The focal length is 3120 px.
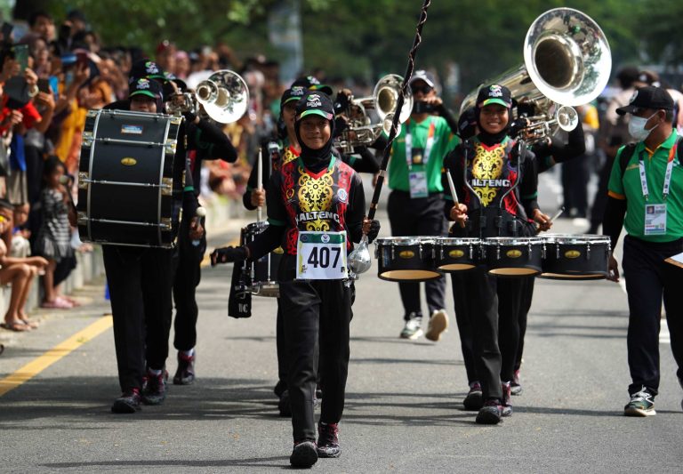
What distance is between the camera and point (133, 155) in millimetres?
18500

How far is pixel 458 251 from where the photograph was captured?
17.7 metres

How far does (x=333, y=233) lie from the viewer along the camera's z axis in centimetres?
1620

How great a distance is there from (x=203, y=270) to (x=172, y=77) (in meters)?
15.4

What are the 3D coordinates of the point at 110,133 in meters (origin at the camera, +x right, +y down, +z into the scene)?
(-1.37, -0.61, 18.53)

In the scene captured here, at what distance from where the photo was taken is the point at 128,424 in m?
18.1

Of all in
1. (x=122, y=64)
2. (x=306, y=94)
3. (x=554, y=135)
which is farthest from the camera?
(x=122, y=64)

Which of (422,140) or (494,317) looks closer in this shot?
(494,317)

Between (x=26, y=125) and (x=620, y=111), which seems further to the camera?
(x=26, y=125)

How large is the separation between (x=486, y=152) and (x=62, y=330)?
24.8 feet

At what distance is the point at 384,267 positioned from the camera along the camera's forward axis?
58.4 ft

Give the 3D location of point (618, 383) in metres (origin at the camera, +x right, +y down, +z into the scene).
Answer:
(1.87, 0.99, 21.02)

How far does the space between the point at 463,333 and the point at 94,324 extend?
6.99 metres

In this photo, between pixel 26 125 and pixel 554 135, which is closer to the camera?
pixel 554 135

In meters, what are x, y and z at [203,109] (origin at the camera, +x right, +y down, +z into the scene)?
(-0.90, -0.83, 20.30)

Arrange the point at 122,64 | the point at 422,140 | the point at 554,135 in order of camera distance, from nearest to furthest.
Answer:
the point at 554,135 → the point at 422,140 → the point at 122,64

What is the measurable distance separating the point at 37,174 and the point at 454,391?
828cm

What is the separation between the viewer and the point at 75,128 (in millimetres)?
31500

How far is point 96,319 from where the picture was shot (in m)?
26.8

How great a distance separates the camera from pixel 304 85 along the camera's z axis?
19.8 metres

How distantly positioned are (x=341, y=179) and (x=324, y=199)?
0.22 metres

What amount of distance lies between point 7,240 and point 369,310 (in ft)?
14.4

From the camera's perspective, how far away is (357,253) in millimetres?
16234
